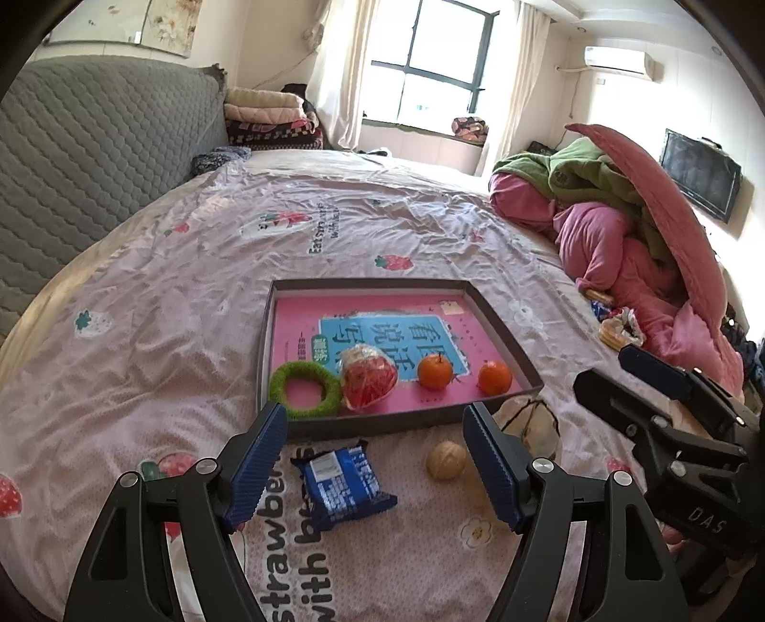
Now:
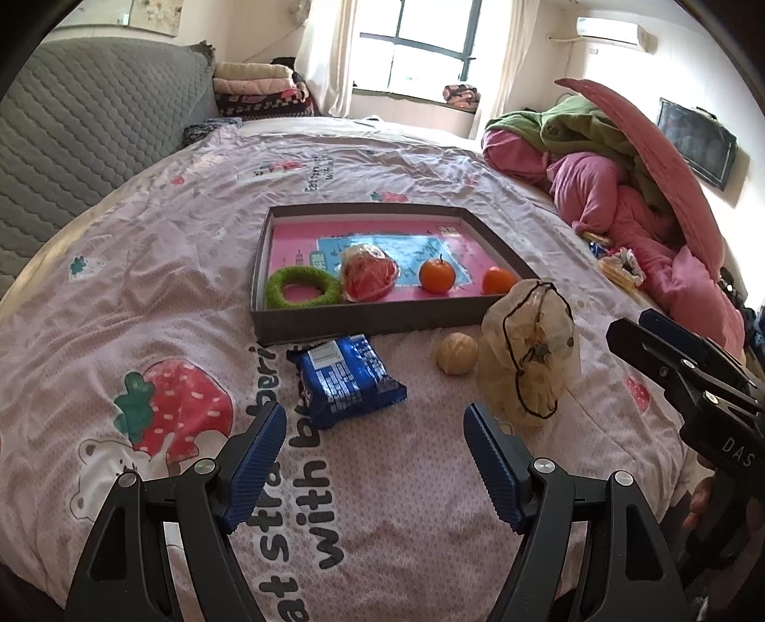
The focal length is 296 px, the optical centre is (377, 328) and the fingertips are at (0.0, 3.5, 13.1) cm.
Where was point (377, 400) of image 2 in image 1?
[370, 509]
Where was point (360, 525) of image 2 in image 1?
[353, 605]
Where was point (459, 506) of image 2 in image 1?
[435, 593]
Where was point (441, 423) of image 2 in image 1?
[426, 522]
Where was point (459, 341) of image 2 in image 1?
[449, 453]
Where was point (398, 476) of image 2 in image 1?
[386, 567]
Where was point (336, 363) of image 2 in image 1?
[336, 476]
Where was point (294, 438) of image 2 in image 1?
[299, 535]
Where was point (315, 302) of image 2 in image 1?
[316, 411]
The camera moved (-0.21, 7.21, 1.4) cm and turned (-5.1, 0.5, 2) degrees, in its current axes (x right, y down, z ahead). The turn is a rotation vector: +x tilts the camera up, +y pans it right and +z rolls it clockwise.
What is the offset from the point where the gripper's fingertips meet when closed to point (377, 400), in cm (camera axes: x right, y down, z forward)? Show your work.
In image 1: (370, 509)
Lens distortion: too large to triangulate
Depth by eye ≈ 19.2 cm
Right of the camera ≈ -0.1 cm
Down from the camera ≈ 4.8 cm
From the fingertips = (right, down, depth) − fingertips = (-0.1, 4.8, 19.2) − (0.0, 3.5, 13.1) = (-0.1, 1.3, 6.1) cm
Between the fingers? no
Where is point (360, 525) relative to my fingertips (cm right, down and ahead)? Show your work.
In image 1: (353, 605)
Lens distortion: too large to triangulate
Depth by eye ≈ 14.5 cm
Right of the camera ≈ -1.0 cm
Down from the camera ≈ 11.5 cm
From the fingertips = (right, down, depth) − fingertips = (-1.0, 11.5, 14.5) − (0.0, 3.5, 13.1) = (-1.0, 8.0, 1.4) cm
Between the fingers? no
